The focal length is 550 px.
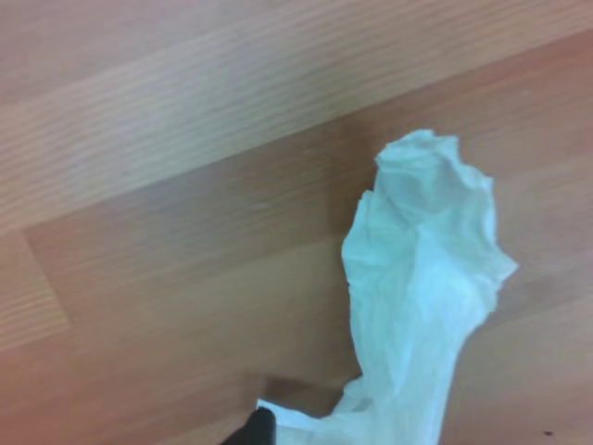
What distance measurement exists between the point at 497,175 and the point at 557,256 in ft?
0.124

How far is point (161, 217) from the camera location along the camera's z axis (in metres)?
0.189

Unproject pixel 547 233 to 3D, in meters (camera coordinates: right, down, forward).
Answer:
(0.085, 0.003, 0.196)

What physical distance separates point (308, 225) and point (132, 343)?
76mm

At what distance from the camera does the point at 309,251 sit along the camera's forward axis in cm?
19.4

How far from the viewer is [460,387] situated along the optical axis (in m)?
0.209

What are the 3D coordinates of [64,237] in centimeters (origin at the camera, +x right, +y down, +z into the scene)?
(-8.1, 0.4, 18.9)

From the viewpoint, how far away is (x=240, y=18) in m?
0.175

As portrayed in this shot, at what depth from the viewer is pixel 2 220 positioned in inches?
7.36

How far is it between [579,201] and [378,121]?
76mm

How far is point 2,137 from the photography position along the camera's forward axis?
0.592 feet

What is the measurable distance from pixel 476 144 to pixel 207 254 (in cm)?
9.9

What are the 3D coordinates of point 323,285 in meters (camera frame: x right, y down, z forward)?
(0.007, 0.021, 0.197)

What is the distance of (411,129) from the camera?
0.605 feet

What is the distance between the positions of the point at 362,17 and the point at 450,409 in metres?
0.144

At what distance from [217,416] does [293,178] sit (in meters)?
0.094

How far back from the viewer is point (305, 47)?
0.583 ft

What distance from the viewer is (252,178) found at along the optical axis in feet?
0.614
